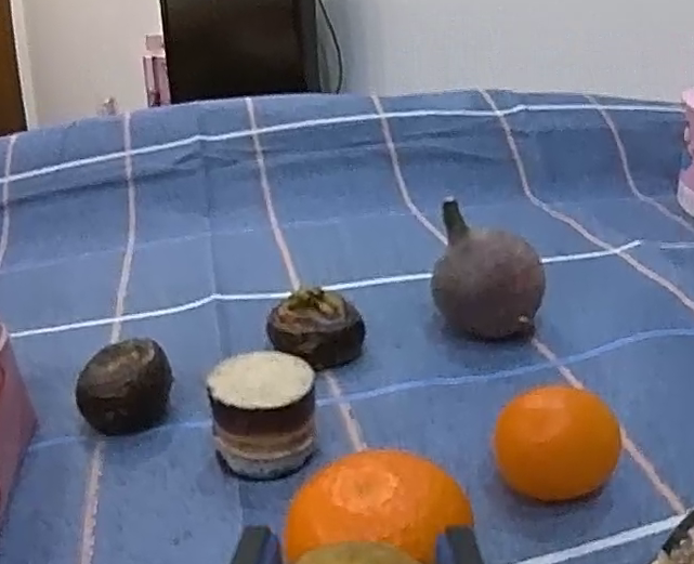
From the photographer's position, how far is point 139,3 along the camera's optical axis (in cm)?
256.2

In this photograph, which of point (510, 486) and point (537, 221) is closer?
point (510, 486)

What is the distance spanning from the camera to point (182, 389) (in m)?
0.248

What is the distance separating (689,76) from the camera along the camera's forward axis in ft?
3.409

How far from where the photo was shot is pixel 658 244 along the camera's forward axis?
36.4 cm

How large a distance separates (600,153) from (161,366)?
0.377m

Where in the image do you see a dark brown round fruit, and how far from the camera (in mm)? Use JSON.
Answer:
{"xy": [123, 384], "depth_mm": 219}

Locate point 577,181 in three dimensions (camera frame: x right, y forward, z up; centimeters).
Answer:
(16.8, 46.3, 7.7)

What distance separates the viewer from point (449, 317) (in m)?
0.274

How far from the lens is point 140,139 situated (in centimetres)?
44.2

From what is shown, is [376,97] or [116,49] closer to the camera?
[376,97]

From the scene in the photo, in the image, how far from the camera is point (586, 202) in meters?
0.438

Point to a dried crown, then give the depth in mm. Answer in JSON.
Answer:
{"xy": [316, 325], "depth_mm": 258}

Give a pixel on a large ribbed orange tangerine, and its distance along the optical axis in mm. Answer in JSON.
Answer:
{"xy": [378, 512], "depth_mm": 144}

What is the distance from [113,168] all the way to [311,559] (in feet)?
1.247

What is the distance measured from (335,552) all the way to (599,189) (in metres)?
0.415

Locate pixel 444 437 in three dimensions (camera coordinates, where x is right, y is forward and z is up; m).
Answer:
(0.033, 0.218, -0.052)

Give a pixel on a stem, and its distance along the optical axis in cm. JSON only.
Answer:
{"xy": [455, 223], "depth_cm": 27.4}

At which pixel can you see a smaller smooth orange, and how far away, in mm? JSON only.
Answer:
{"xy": [557, 442], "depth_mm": 179}

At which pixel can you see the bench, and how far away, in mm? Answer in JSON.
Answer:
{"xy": [592, 204], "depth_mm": 437}

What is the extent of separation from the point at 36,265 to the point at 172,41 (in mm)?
1919

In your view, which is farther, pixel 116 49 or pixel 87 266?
pixel 116 49

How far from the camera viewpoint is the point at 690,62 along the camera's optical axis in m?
1.028
